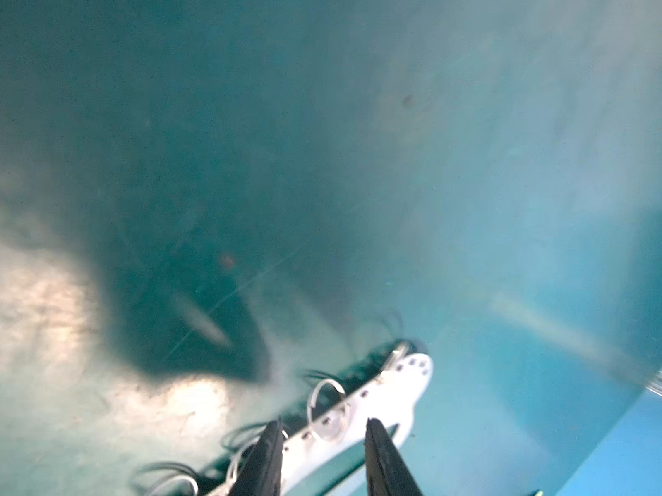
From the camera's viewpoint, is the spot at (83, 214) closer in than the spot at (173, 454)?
Yes

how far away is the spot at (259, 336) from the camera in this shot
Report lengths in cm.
9.4 centimeters

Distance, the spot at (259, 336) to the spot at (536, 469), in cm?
47.4 centimeters

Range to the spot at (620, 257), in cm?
23.0 centimeters

